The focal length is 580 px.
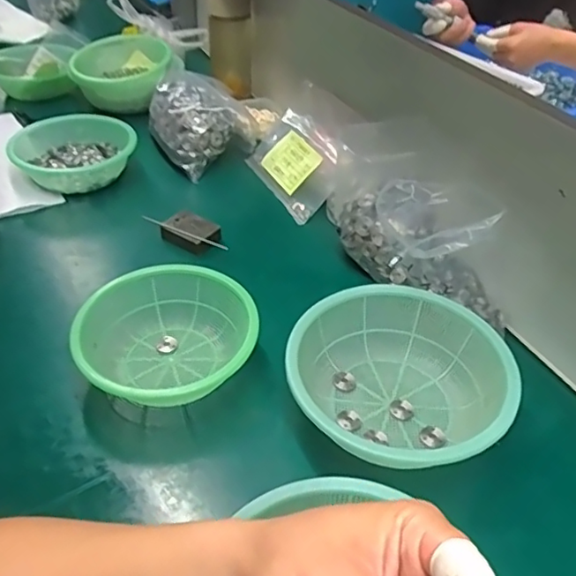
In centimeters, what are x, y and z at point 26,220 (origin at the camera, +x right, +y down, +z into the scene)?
(-32.6, -8.4, 71.4)

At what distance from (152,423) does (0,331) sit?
20.3cm

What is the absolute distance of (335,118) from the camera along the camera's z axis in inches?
31.22

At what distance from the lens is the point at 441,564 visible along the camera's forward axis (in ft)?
0.722

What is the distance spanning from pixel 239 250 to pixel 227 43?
42.8cm

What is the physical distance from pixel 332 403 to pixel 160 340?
18.5cm

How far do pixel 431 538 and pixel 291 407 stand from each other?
301 mm

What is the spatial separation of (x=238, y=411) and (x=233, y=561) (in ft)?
0.869

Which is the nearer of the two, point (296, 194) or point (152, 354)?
point (152, 354)

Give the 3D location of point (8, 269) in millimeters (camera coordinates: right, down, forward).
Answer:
(-318, -21, 651)

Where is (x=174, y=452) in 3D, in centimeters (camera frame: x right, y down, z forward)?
(-10.2, 14.8, 51.6)

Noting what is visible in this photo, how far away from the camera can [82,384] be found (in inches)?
20.74

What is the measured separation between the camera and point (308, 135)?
79.2cm

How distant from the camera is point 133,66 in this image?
1.043 m

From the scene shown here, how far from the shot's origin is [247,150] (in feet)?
2.897

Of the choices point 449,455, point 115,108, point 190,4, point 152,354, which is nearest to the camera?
point 449,455

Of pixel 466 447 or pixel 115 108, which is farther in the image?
pixel 115 108

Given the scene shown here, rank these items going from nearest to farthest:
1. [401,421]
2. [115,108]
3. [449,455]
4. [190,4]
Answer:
[449,455], [401,421], [115,108], [190,4]

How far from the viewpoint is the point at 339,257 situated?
0.698 m

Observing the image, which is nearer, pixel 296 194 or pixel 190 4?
pixel 296 194

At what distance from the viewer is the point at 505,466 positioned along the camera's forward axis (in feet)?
1.583

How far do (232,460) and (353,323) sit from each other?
0.566 feet

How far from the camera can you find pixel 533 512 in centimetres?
45.5
